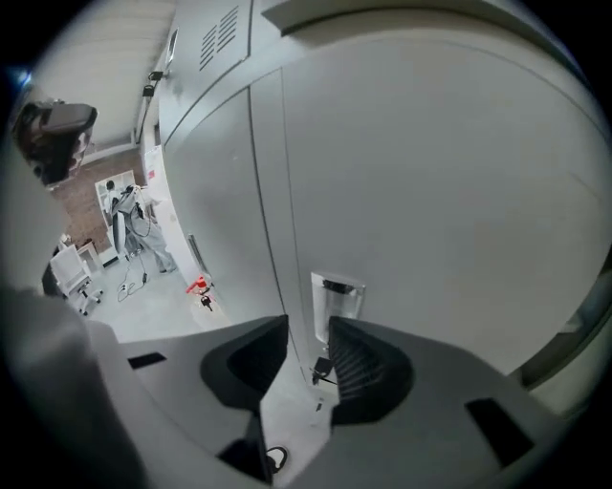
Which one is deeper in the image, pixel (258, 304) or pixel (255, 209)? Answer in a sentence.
I think pixel (258, 304).
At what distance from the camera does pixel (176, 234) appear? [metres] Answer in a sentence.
The camera is 0.957m from pixel (176, 234).
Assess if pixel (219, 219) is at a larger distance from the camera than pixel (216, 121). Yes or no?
Yes.
